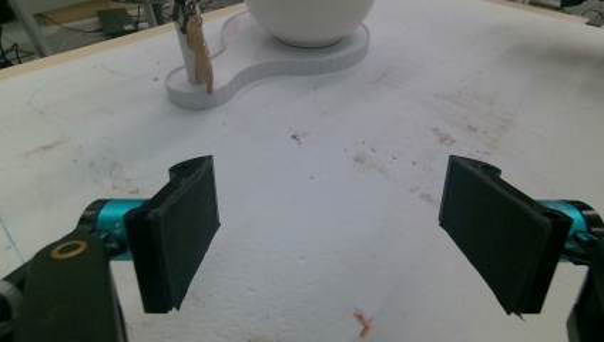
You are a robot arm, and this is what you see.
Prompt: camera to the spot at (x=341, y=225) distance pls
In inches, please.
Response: 7.0 inches

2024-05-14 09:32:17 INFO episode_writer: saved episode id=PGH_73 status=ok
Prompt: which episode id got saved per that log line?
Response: PGH_73

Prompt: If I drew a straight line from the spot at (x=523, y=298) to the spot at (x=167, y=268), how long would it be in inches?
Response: 3.3 inches

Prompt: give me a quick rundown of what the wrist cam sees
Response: Two black gripper pads with teal parts behind them are open over a scuffed white surface. At the back there's a white rounded bowl-like object on a curvy grey base, next to an upright post with something tan hanging on it. A small orange scrap lies near the bottom edge.

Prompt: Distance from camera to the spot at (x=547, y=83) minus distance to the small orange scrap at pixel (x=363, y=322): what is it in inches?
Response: 6.8 inches

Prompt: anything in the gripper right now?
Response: No, the jaws are open with nothing between them.

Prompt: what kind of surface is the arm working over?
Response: A white tabletop with dirt smudges and scuff marks.

